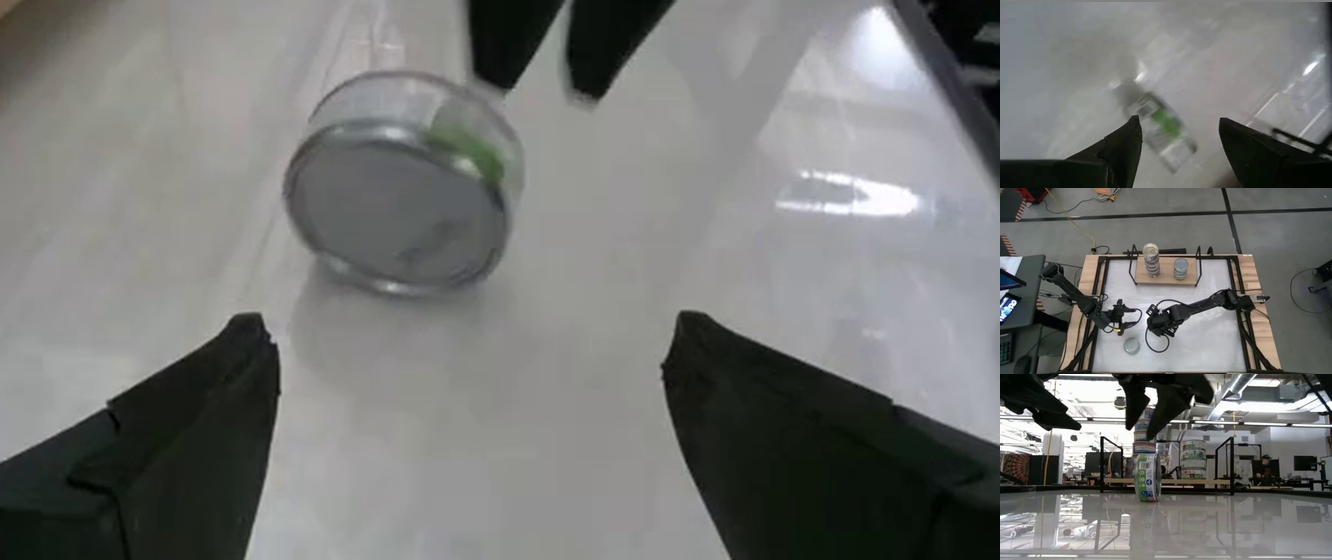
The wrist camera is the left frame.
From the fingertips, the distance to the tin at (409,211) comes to 147 mm.
